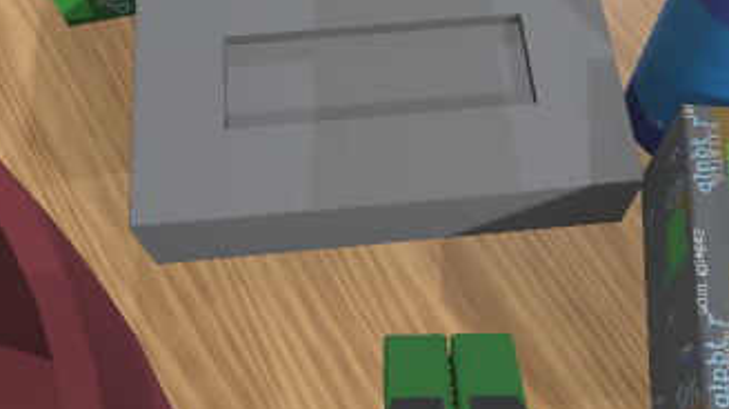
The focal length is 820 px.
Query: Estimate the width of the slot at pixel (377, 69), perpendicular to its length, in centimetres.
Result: 3.3
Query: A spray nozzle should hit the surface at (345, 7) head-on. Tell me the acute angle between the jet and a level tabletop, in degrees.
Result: 90
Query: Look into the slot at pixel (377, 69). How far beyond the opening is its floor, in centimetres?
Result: 0.4
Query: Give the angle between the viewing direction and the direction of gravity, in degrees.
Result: 26
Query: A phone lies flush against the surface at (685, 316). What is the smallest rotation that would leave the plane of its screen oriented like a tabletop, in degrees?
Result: 90
